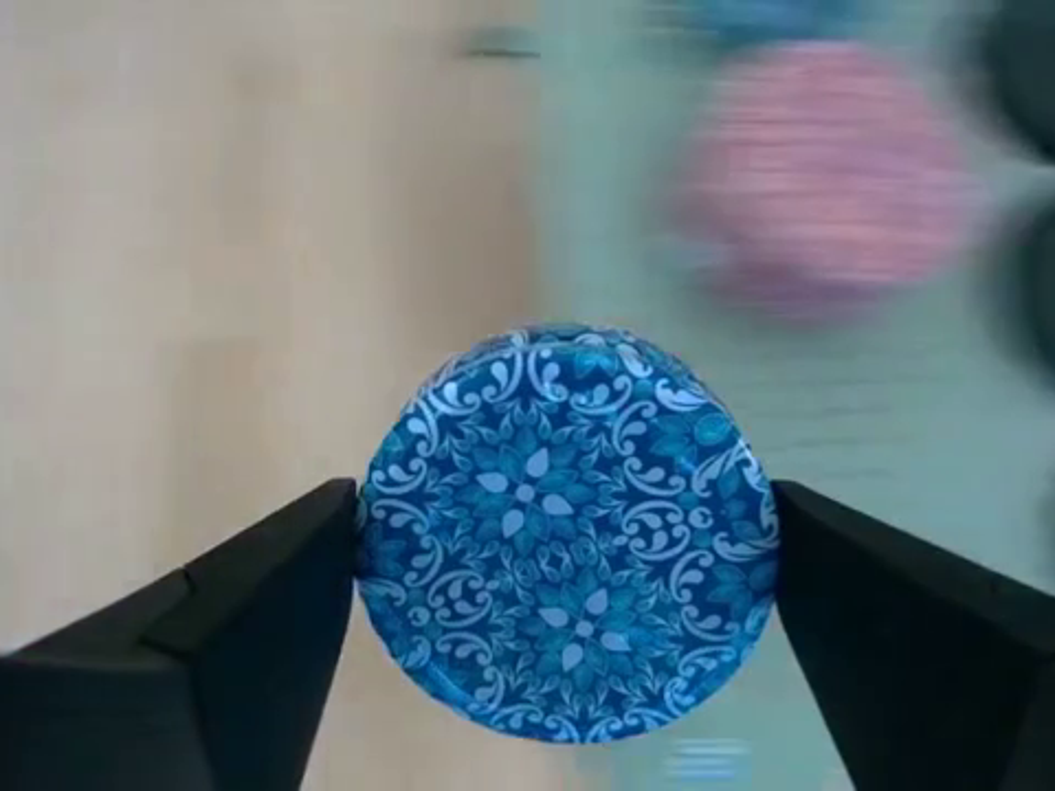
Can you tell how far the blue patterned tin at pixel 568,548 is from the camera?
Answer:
0.097 m
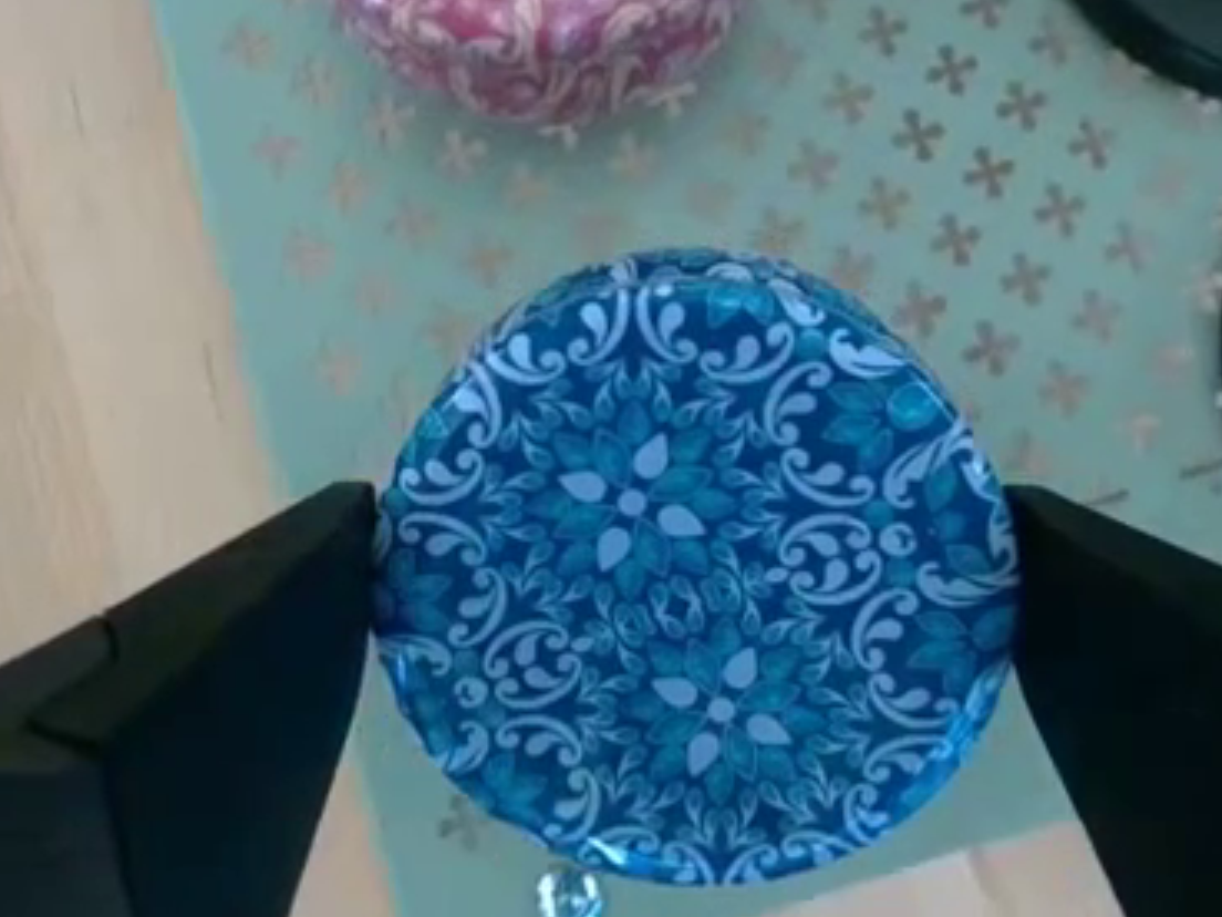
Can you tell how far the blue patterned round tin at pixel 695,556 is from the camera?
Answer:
0.097 m
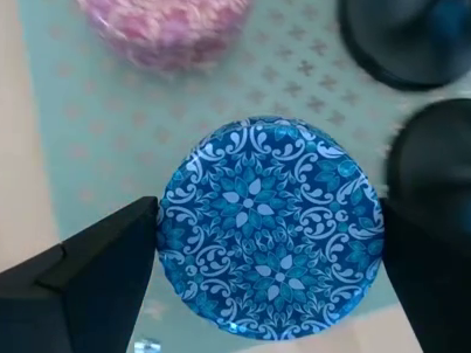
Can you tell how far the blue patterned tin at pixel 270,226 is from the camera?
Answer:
0.097 m
